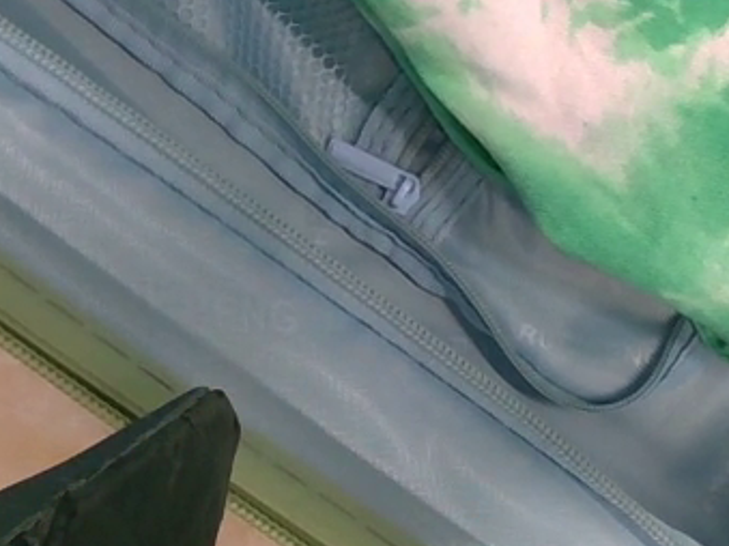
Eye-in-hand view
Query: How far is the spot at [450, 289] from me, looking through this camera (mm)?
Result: 282 mm
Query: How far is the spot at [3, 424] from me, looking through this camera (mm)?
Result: 301 mm
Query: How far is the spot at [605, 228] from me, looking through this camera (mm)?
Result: 237 mm
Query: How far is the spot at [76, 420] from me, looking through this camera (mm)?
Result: 300 mm
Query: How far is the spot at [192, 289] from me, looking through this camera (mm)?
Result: 187 mm
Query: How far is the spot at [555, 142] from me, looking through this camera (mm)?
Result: 235 mm
